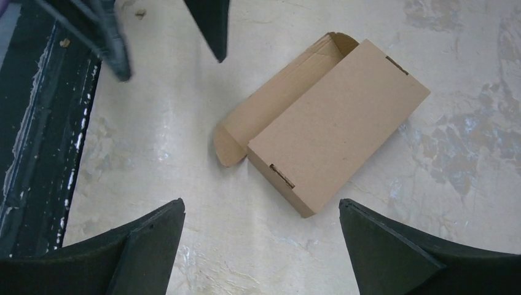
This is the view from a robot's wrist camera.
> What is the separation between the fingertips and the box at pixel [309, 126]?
about 0.13 m
